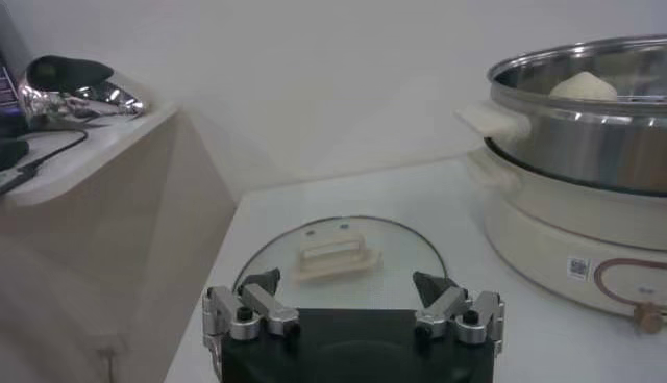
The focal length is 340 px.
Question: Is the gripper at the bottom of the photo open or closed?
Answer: The gripper is open, with its two fingers held well apart.

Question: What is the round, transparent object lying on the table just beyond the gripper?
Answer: It is a glass lid with a cream-coloured handle.

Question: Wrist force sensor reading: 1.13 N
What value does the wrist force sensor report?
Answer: 1.13 N

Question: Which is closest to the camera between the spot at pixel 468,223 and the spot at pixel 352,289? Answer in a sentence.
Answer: In the depth comparison of the spot at pixel 468,223 and the spot at pixel 352,289, the closer one is the spot at pixel 352,289.

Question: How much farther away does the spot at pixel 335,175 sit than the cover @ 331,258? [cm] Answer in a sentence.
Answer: The extra depth of the spot at pixel 335,175 over the cover @ 331,258 is 27.6 centimeters.

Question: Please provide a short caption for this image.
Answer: Robot gripper facing a tabletop cooking scene

